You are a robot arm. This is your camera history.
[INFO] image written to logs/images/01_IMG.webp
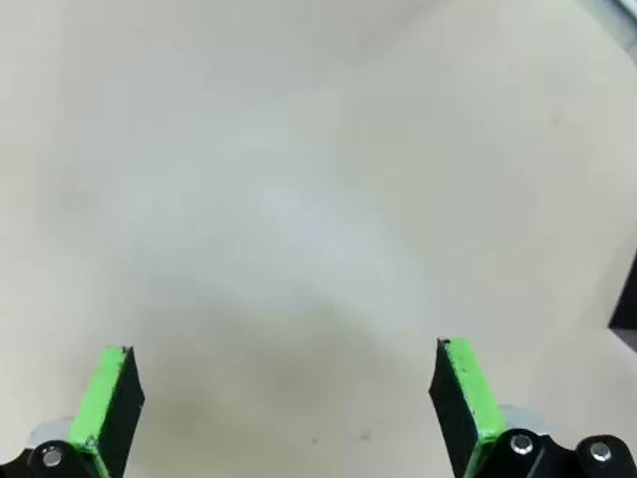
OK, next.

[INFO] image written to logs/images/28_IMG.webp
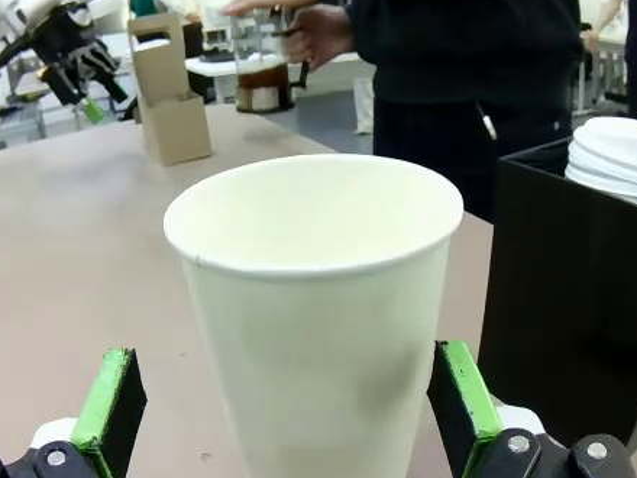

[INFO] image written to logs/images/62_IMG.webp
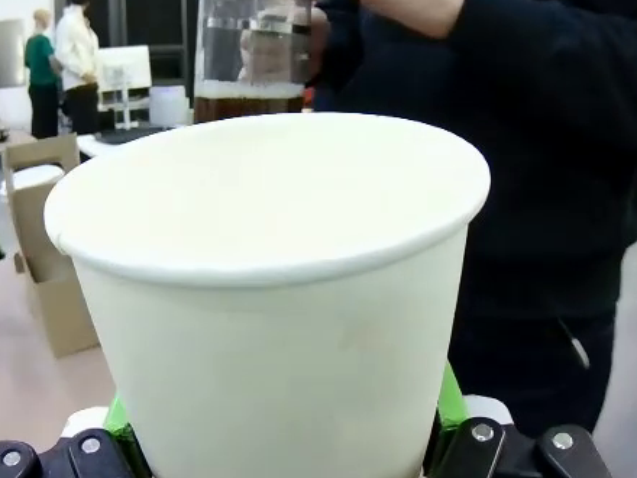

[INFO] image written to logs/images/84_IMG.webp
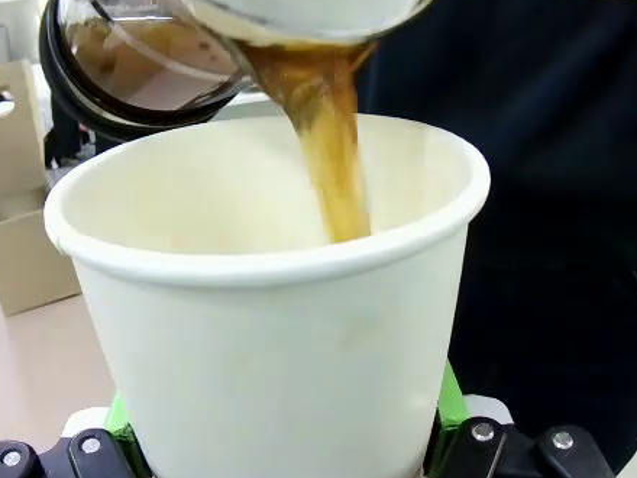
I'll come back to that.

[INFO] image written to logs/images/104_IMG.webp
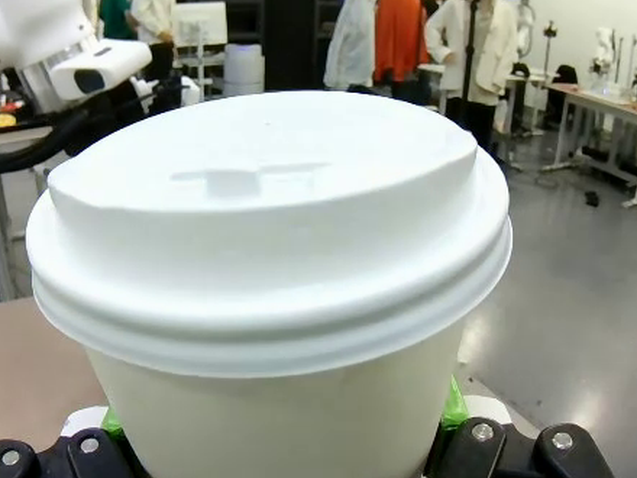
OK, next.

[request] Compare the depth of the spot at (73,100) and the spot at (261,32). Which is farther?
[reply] the spot at (261,32)
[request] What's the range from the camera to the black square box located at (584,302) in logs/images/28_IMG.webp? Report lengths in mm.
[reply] approximately 226 millimeters
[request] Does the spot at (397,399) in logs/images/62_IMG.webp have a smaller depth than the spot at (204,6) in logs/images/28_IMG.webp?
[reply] yes
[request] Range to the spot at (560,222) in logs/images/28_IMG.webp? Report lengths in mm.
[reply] approximately 228 millimeters
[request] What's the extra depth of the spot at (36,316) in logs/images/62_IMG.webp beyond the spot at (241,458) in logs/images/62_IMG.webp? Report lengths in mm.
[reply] approximately 517 millimeters
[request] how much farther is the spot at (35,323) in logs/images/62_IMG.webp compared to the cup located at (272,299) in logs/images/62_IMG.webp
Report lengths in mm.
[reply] approximately 519 millimeters
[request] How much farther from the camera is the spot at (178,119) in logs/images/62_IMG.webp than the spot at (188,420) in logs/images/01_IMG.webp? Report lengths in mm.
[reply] 4258 millimeters
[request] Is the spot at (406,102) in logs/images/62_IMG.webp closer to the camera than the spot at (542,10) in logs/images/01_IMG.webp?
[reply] no
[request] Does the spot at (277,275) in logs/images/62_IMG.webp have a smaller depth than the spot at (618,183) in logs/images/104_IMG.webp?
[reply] yes
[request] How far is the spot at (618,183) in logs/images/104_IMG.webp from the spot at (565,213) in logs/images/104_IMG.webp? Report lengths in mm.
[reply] approximately 1274 millimeters
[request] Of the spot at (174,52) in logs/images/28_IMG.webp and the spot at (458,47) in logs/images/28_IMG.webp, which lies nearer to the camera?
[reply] the spot at (458,47) in logs/images/28_IMG.webp
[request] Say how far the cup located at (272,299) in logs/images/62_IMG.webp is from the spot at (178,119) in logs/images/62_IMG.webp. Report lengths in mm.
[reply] approximately 4717 millimeters
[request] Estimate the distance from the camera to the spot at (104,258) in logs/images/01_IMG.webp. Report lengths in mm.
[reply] approximately 232 millimeters
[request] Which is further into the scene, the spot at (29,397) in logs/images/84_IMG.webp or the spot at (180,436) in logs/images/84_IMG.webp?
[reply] the spot at (29,397) in logs/images/84_IMG.webp
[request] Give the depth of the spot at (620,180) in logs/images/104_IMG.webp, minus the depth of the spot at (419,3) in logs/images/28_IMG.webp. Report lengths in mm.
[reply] 3980 millimeters
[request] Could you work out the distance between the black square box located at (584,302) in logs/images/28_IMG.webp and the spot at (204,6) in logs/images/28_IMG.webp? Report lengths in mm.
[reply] approximately 5216 millimeters
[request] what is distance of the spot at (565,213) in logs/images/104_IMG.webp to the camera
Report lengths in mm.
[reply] approximately 3736 millimeters
